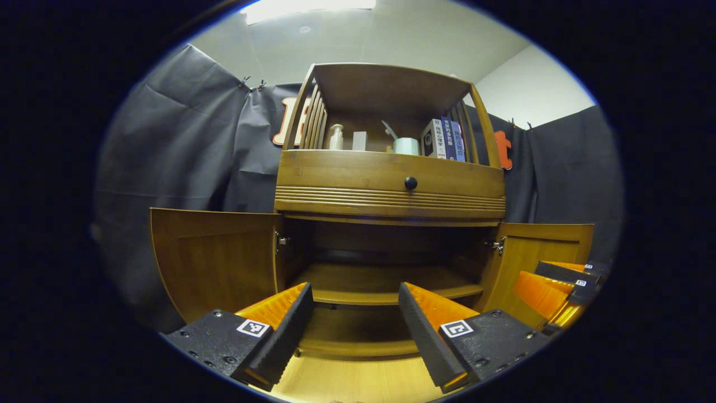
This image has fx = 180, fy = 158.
The shoe cabinet at (x=390, y=184) appears at a camera distance of 32.9 cm.
Between the point at (x=418, y=73) and the point at (x=367, y=207), the object deeper in the scene is the point at (x=418, y=73).
Taking depth into account, the shoe cabinet at (x=390, y=184) and the point at (x=338, y=80) are 51.1 cm apart.
Along the camera's viewing axis, the point at (x=467, y=183) is 33.2 cm out.
The point at (x=246, y=270) is at a depth of 23.2 cm.
Looking at the point at (x=440, y=243) and the bare inner shelf at (x=386, y=285), the camera sits closer to the bare inner shelf at (x=386, y=285).
From the lens, the point at (x=382, y=275) is about 52.4 cm away.
From the look of it, the point at (x=338, y=80) is 50.2 cm from the camera.
